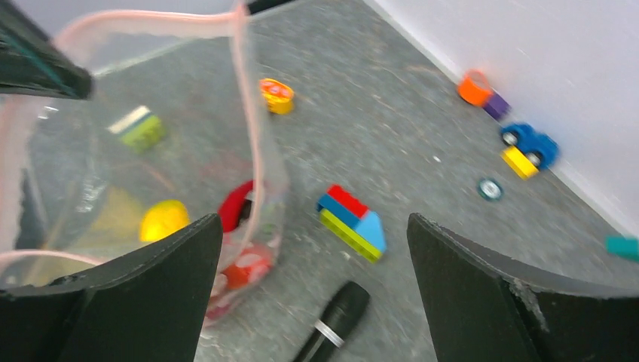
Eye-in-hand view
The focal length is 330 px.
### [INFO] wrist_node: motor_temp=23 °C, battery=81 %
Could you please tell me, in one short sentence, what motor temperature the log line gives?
The motor temperature is 23 °C.

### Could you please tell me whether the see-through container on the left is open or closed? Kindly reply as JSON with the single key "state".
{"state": "open"}

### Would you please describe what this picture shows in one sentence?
Two dark gripper fingers reach over a scene of colourful toy blocks, a small blue toy vehicle and a black-handled object, beside a see-through container holding more colourful items.

### what is distance of the stacked colourful brick at pixel x=350, y=222 to the camera
Approx. 17.4 inches

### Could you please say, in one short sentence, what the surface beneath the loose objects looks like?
It is a grey surface with light speckles.

